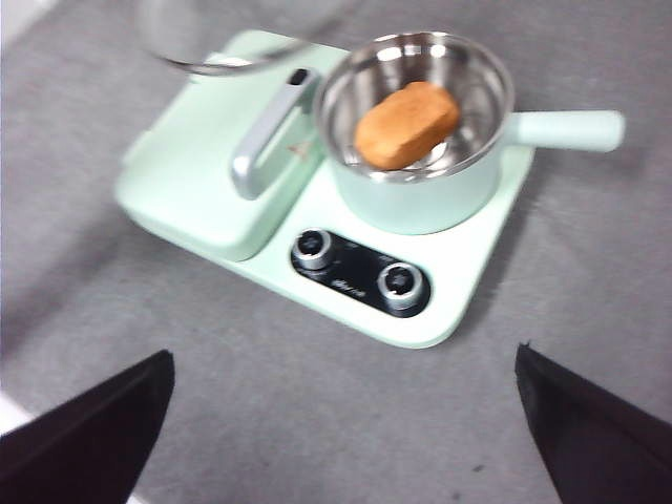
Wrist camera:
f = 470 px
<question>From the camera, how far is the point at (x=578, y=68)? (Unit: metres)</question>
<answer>Roughly 0.551 m.</answer>
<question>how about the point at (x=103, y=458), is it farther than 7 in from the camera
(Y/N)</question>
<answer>N</answer>
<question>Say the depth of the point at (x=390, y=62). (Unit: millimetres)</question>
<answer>Estimated at 402 mm.</answer>
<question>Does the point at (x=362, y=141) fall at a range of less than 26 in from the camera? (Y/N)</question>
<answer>Y</answer>
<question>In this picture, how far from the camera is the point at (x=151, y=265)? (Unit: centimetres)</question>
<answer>It's 52.0 cm away.</answer>
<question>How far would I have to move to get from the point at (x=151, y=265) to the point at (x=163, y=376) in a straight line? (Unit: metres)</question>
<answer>roughly 0.437 m</answer>
